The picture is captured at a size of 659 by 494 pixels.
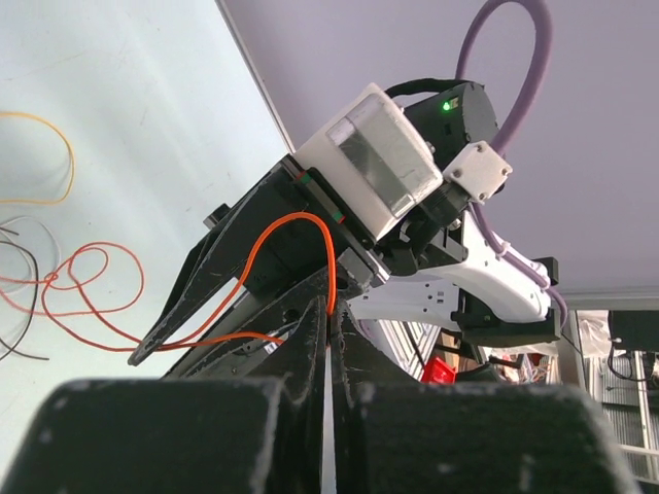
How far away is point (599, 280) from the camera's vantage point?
75.0cm

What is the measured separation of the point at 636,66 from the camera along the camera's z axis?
0.543 m

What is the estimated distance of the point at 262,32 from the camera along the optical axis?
2.513 ft

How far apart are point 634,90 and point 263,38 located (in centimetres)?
62.6

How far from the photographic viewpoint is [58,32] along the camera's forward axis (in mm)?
489

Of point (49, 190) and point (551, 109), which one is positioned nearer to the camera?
point (49, 190)

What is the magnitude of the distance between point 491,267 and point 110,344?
0.458 meters

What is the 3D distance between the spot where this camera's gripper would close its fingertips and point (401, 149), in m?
0.067

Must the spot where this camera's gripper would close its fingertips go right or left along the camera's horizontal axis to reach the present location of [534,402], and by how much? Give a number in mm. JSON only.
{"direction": "right", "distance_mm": 18}

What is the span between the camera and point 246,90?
0.734m

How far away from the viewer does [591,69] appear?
0.566 m

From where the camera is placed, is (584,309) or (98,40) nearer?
(98,40)

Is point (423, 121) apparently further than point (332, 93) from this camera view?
No

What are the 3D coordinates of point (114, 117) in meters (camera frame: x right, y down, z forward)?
(-0.292, -0.177, 0.534)

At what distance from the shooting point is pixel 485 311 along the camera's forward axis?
0.488 metres

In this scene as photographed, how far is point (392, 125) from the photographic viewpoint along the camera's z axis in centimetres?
16.0

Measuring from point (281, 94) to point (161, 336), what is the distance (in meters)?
0.721

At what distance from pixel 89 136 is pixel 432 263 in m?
0.456

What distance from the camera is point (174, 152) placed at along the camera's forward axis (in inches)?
23.68

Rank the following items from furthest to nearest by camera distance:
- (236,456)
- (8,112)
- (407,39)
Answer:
1. (407,39)
2. (8,112)
3. (236,456)

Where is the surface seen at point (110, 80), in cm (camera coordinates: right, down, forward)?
(-29.8, -22.7, 53.4)

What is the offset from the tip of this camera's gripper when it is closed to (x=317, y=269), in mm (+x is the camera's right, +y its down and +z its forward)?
(-6, -8, 55)

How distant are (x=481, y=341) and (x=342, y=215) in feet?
1.232

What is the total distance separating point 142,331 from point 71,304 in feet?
0.315

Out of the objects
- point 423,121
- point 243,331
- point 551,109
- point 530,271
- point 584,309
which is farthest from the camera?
point 584,309

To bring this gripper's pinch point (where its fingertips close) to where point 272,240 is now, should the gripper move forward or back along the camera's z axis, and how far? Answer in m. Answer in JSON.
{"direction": "forward", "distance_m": 0.057}

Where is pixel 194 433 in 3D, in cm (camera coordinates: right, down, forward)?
(-1.1, 1.4, 3.1)
